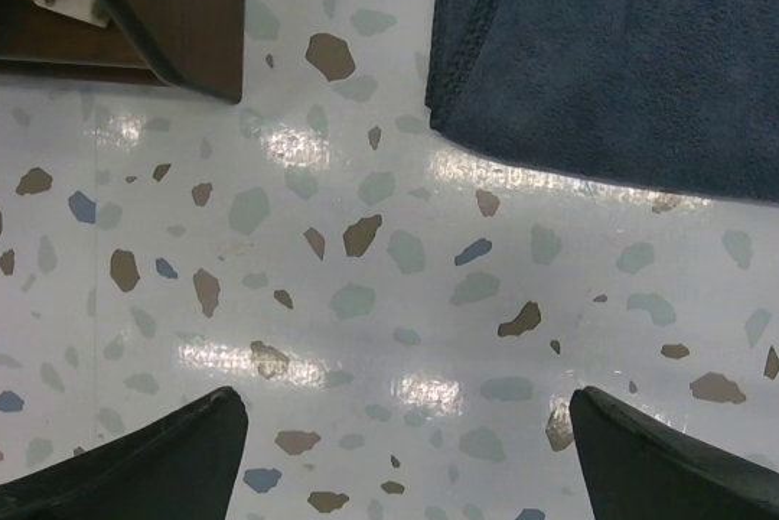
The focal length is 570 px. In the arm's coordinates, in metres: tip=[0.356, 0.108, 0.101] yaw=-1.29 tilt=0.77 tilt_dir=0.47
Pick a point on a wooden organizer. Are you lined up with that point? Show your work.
Wooden organizer: pixel (176, 33)
Spot straight below the gripper: (445, 348)
Offset right in the image ≈ -0.082 m
Offset up in the image ≈ 0.109 m
Image right, in the arm's axes = (cos(yaw), sin(yaw)) = (cos(-1.29), sin(-1.29)) = (0.277, -0.961)
Image up, in the arm's axes = (-sin(yaw), cos(yaw)) = (0.961, 0.277)
Move = offset right × image right + offset up × image up = -0.082 × (0.277, -0.961) + 0.109 × (0.961, 0.277) = (0.082, 0.109) m
Goal = tip + move = (0.356, 0.108) + (0.082, 0.109) = (0.438, 0.217) m
Distance to move = √(0.082² + 0.109²) = 0.136 m
Lined up (within 0.02 m)? 0.136 ≥ 0.02, so no
